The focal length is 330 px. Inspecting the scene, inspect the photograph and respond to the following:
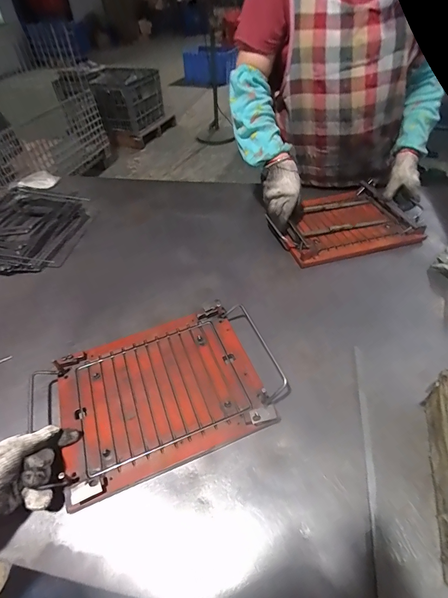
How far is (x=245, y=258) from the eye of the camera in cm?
75.8

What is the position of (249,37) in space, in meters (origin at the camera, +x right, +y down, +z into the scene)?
(0.053, -0.554, 0.705)

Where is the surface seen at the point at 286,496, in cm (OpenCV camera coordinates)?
(8.0, 25.4, 42.7)

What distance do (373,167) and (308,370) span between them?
62.3 cm

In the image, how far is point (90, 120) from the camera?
2342mm

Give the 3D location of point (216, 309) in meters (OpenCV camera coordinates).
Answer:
(-0.014, 0.019, 0.614)

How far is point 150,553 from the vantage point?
39.5 cm

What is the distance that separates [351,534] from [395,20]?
2.960 ft

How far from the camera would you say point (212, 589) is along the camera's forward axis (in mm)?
371

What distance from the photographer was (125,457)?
18.20 inches

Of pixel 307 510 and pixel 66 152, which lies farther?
pixel 66 152

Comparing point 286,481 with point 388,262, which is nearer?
point 286,481

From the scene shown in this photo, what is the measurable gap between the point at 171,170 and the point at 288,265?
2.246 m

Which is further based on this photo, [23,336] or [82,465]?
[23,336]

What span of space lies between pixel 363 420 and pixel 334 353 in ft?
0.376

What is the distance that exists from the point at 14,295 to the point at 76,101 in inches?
77.25

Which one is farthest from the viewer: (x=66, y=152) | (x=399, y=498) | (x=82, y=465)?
(x=66, y=152)

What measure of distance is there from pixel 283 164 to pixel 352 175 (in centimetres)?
28.4

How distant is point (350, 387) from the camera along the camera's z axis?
0.519 m

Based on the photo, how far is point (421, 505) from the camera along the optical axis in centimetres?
40.6

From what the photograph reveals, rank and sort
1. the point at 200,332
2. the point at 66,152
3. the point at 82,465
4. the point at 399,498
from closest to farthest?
the point at 399,498 < the point at 82,465 < the point at 200,332 < the point at 66,152

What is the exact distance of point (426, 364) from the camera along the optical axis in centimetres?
53.7

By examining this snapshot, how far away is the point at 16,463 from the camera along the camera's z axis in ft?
1.320
